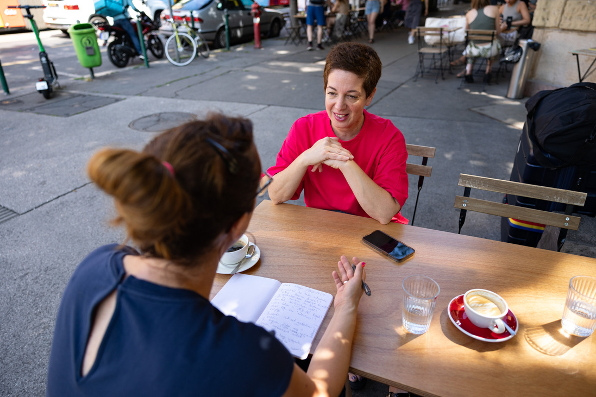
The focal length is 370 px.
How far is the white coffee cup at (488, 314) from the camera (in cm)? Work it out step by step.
Opposite edges: (464, 309), (508, 309)
Real size across the line of sight ~ 15.6 cm
Apparent size = 508 - 464 = 44 px
Distance = focal length * real size / apparent size = 370 * 15.6 / 44 = 131.2 cm
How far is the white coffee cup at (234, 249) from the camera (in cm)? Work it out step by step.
Opposite edges: (221, 263), (247, 238)
Real size across the line of sight ~ 15.6 cm
Apparent size = sqrt((247 - 221)**2 + (263 - 238)**2) = 36 px
Distance = focal length * real size / apparent size = 370 * 15.6 / 36 = 160.3 cm
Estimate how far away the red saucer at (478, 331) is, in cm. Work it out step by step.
Opposite edges: (447, 307), (517, 330)
Real size across the line of sight ~ 25.3 cm
Apparent size = sqrt((517 - 447)**2 + (330 - 307)**2) = 74 px
Distance = focal length * real size / apparent size = 370 * 25.3 / 74 = 126.5 cm
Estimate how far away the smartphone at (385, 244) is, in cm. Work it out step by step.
Opposite edges: (366, 234), (408, 257)
Real size across the line of sight ~ 21.6 cm
Apparent size = sqrt((408 - 366)**2 + (257 - 234)**2) = 48 px
Distance = focal length * real size / apparent size = 370 * 21.6 / 48 = 166.5 cm
